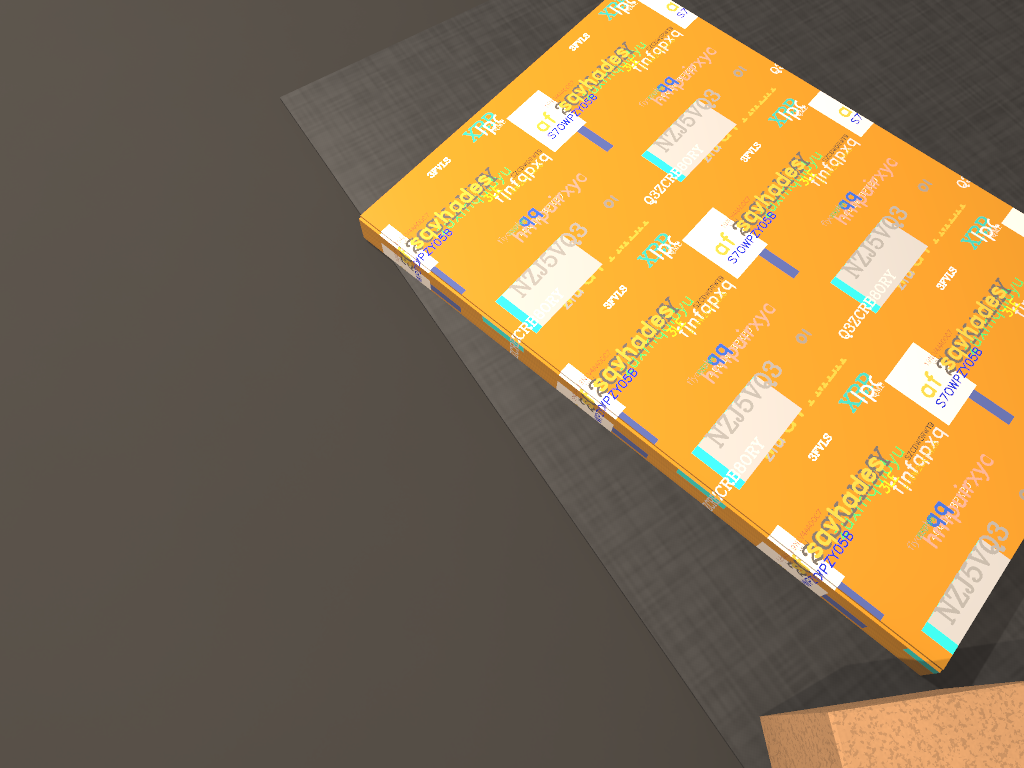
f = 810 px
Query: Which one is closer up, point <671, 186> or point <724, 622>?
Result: Point <724, 622>
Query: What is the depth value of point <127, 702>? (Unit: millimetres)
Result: 238 mm
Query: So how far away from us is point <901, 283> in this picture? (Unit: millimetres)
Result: 282 mm
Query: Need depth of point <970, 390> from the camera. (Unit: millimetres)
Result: 266 mm
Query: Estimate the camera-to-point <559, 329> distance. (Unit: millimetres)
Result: 273 mm
